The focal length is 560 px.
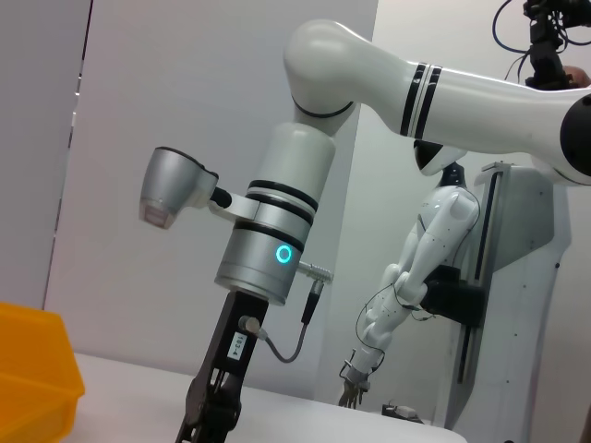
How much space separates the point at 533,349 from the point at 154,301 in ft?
5.13

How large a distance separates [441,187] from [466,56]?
70.1 centimetres

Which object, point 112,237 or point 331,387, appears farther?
point 331,387

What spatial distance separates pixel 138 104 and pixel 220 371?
45.8cm

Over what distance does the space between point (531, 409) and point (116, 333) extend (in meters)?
1.66

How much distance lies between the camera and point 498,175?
1937 mm

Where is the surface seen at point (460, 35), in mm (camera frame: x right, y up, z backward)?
(698, 773, -2324)

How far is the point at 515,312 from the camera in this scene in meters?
1.93

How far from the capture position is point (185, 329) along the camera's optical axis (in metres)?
0.79

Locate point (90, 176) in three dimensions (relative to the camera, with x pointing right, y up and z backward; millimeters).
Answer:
(-280, 67, -798)

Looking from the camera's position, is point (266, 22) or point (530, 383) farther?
point (530, 383)

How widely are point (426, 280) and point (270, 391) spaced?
48.59 inches

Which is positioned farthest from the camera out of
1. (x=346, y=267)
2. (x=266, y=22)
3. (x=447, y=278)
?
(x=346, y=267)

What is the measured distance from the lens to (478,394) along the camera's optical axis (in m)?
1.96

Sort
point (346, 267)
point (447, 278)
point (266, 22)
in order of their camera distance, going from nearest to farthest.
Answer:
point (266, 22) < point (447, 278) < point (346, 267)

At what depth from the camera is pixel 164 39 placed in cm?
78.5

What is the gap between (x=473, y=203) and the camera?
5.878 feet

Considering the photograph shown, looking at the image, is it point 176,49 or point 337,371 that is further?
point 337,371

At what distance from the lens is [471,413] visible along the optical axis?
196.9 centimetres

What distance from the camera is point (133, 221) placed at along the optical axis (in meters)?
0.80

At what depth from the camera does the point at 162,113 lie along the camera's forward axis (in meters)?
0.79

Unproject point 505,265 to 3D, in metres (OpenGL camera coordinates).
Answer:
(0.732, -0.140, -1.922)

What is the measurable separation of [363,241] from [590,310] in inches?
41.17
